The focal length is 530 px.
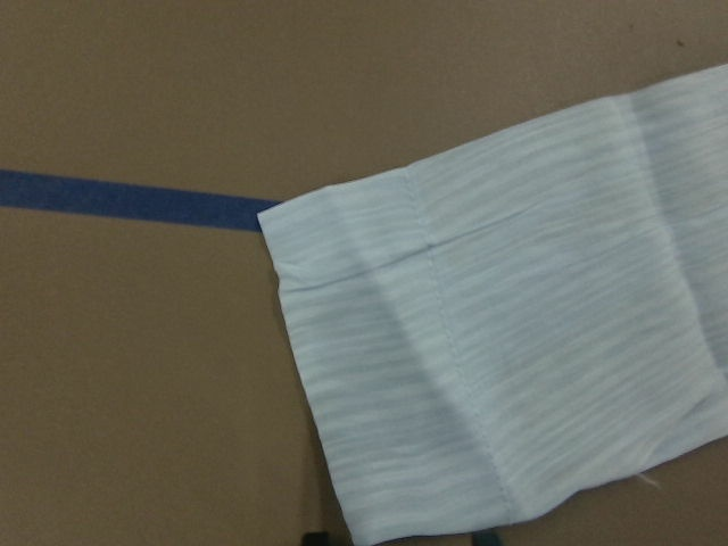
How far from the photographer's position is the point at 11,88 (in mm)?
146

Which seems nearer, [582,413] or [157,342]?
[157,342]

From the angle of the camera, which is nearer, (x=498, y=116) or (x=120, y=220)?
(x=120, y=220)

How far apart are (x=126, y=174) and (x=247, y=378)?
0.068 metres

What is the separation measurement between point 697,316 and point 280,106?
0.517 ft

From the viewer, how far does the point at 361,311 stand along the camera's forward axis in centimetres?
16.0

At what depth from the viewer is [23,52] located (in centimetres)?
14.7

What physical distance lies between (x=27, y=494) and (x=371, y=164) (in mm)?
133

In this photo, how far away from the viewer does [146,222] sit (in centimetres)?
15.1

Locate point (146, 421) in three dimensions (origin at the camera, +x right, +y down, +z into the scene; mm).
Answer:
(-61, 41, 147)

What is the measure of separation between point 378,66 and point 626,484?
159 millimetres

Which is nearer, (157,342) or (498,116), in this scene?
(157,342)

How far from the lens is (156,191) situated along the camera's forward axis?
152mm

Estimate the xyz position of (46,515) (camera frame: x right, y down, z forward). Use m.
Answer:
(-0.085, 0.064, 0.141)

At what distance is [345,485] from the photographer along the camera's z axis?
15.5 cm

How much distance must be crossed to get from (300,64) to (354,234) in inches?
2.18

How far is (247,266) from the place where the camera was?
0.156 meters

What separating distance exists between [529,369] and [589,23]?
12.2cm

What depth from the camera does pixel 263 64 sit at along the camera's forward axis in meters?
0.161

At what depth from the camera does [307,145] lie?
0.531 ft

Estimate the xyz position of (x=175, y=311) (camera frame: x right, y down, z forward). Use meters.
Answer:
(-0.054, 0.010, 0.151)
